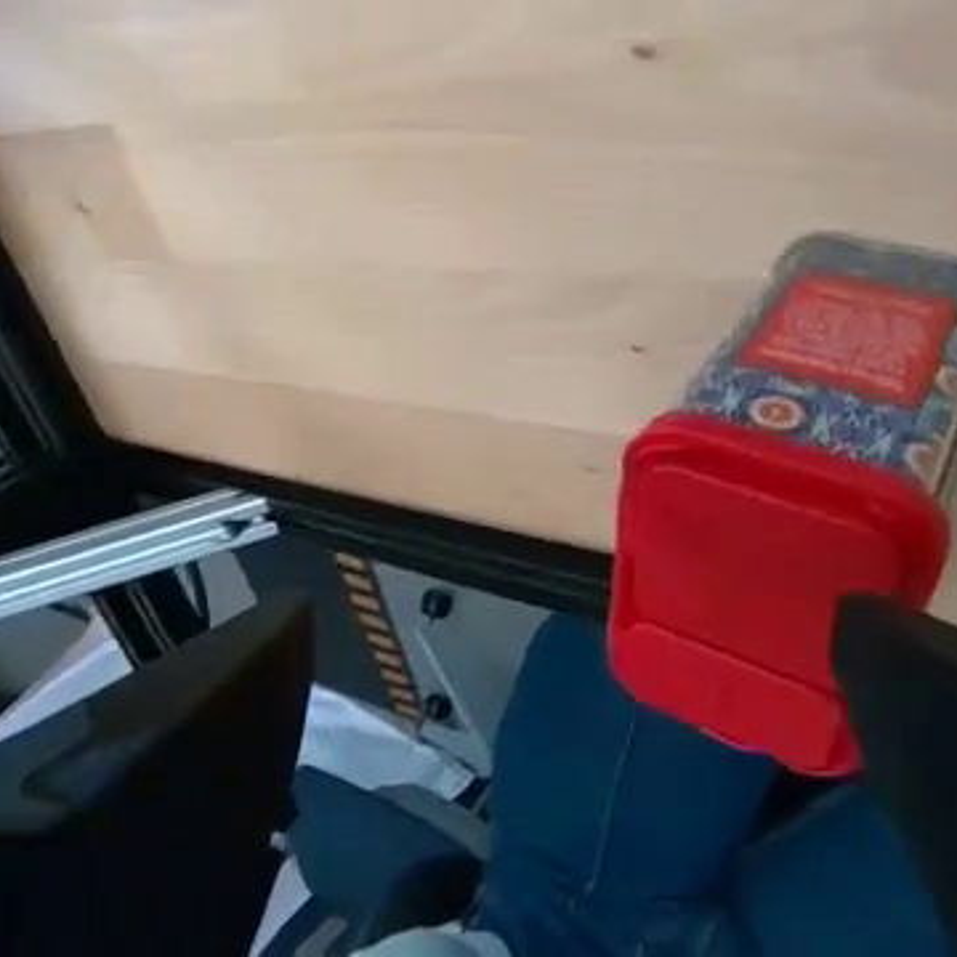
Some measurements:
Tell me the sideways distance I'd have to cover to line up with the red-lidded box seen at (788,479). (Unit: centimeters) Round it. Right 3 centimeters.
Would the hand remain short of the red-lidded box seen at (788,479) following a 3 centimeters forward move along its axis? No.
